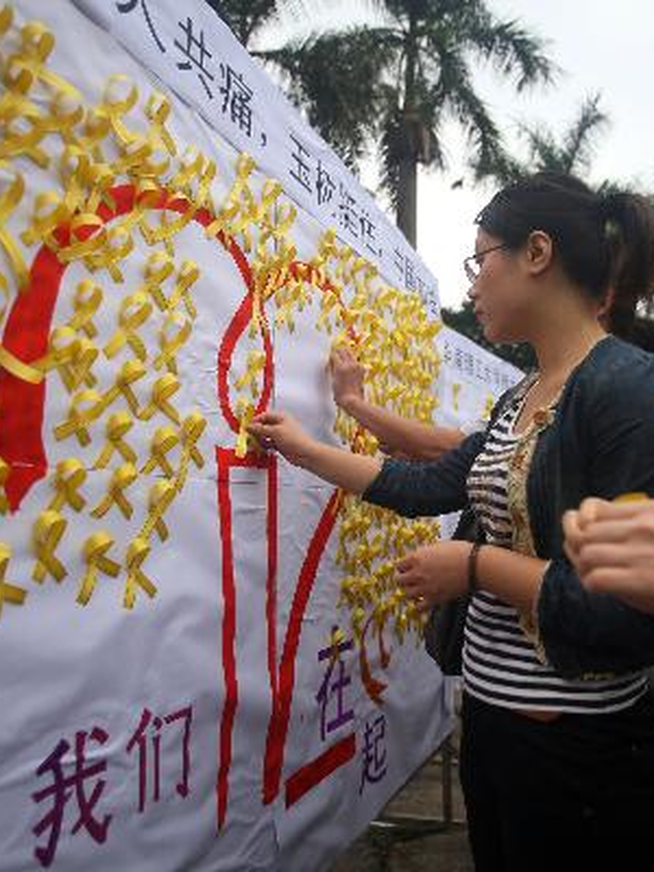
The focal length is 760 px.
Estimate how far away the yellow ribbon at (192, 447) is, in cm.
126.4
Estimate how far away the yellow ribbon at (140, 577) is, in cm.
113.0
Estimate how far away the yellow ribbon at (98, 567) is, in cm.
104.9
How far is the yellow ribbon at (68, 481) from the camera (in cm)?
100.0
